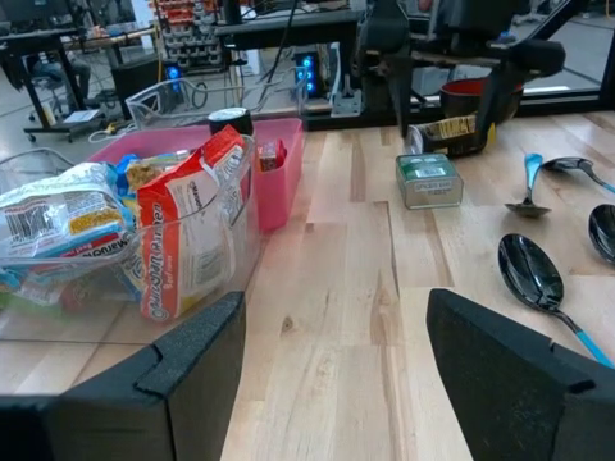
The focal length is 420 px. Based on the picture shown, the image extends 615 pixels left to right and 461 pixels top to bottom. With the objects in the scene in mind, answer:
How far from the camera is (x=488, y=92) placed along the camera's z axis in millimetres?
415

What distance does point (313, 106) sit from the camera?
0.741m

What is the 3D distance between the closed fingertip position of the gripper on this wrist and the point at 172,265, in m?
0.196

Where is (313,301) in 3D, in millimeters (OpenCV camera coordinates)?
(4, 57, 330)

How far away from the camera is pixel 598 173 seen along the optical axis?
47.9 cm

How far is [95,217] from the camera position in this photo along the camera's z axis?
0.308 m

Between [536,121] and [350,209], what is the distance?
394 millimetres

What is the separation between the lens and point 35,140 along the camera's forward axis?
307.9 cm

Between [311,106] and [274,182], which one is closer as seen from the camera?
[274,182]

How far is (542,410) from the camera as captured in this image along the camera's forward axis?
0.210 ft

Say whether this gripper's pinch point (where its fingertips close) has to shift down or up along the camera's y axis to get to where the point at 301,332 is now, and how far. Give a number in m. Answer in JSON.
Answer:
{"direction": "down", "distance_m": 0.054}

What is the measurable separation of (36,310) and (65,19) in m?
3.577

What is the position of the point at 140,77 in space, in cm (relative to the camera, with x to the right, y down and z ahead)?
(-119.9, -109.7, 294.3)

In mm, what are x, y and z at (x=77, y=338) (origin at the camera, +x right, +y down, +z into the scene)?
(-179, 84, 317)

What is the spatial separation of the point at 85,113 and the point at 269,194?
346.9 cm

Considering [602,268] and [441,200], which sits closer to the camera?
[602,268]

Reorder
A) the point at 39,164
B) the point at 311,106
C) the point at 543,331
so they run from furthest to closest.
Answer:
the point at 311,106 > the point at 39,164 > the point at 543,331

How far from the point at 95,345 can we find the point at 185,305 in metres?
0.077

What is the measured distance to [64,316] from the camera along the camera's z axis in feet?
1.060

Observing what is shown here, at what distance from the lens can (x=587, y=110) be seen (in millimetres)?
672

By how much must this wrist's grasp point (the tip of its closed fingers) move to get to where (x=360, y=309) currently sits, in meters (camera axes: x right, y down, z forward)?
(0.032, 0.040, 0.206)

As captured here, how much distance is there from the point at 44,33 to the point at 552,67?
3518 mm

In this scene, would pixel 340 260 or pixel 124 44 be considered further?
pixel 124 44

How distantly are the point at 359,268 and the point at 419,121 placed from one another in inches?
16.51

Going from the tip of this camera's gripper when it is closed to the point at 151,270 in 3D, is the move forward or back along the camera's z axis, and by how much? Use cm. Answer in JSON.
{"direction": "forward", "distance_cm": 17.0}

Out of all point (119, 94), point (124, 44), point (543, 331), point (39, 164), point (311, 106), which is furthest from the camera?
point (124, 44)

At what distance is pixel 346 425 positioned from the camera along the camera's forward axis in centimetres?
23.3
